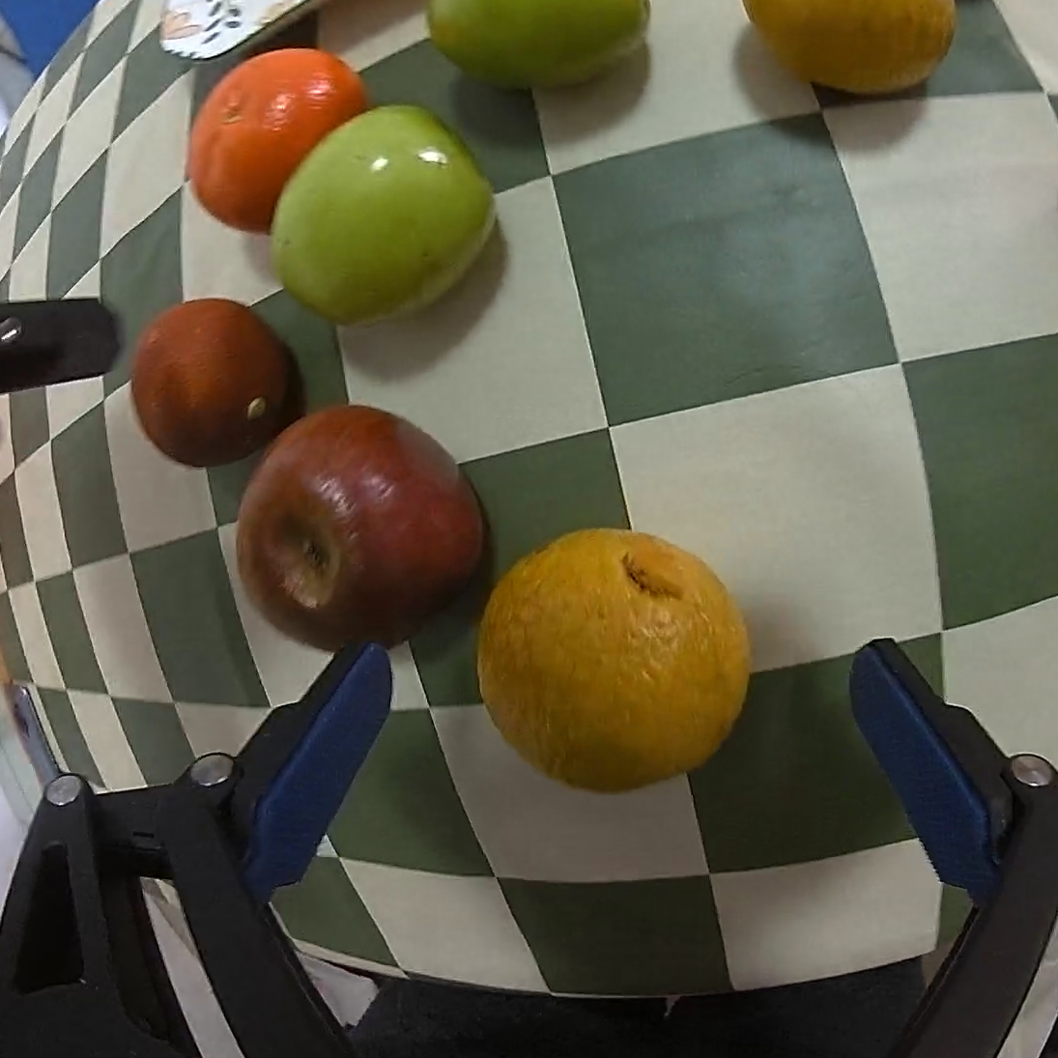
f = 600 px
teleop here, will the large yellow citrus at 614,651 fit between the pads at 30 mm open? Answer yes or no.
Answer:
no
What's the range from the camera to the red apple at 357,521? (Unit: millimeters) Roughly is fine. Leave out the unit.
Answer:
126
